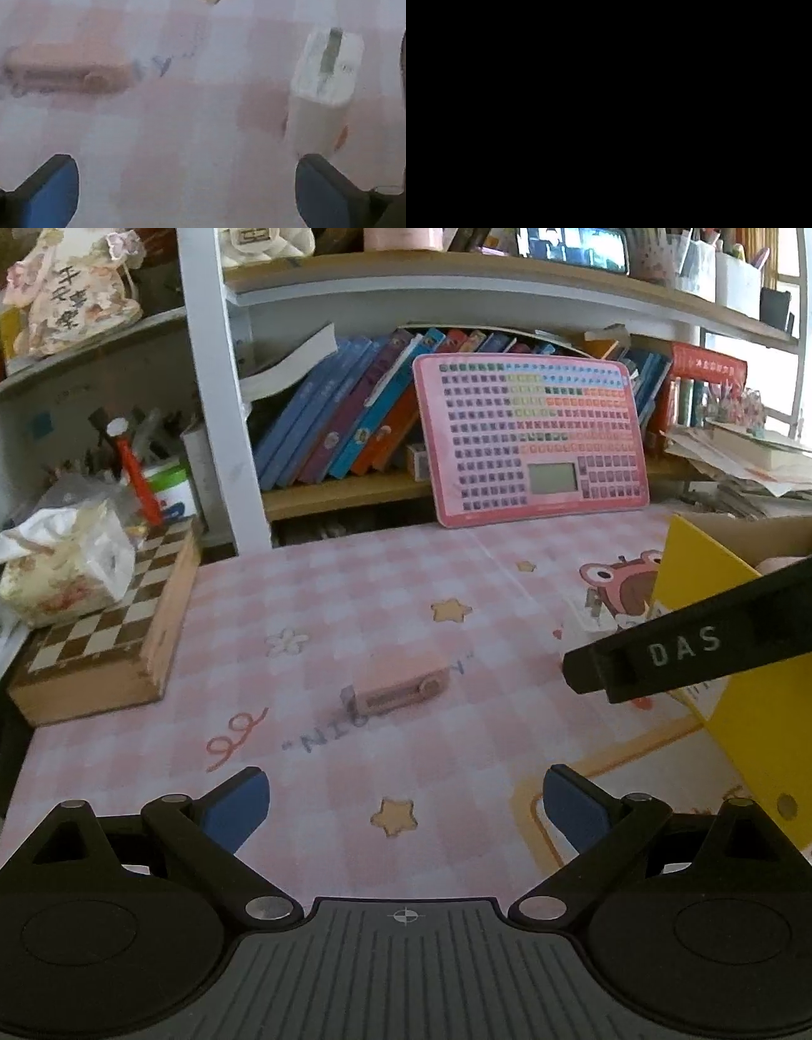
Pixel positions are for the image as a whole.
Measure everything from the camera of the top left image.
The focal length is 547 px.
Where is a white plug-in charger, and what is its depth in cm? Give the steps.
Position in the image: (323, 94)
Edge pixels: (289, 87), (350, 101)
Size in the image = √((350 - 289)² + (101 - 87)²) = 63 px
Physical size ≈ 2.8 cm
Distance from the camera = focal length × physical size / size in the image = 547 × 2.8 / 63 = 24.3 cm
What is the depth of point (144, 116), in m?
0.29
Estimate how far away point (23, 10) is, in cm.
35.5
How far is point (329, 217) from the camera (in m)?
0.10
